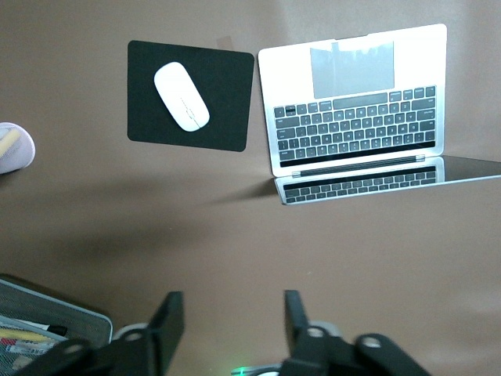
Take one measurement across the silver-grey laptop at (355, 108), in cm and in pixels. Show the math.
Actual size ≈ 30.0 cm
Edge pixels: (266, 121), (444, 96)
Size in pixels = √((444 - 266)² + (121 - 96)²) = 180 px
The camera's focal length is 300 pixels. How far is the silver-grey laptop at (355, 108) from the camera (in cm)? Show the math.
Distance from the camera = focal length × actual size / size in pixels = 300 × 30.0 / 180 = 50.0 cm
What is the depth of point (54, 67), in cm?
49.3
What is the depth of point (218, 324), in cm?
62.0
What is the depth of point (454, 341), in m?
0.636
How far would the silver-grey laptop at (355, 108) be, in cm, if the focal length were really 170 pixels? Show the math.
Distance from the camera = focal length × actual size / size in pixels = 170 × 30.0 / 180 = 28.3 cm
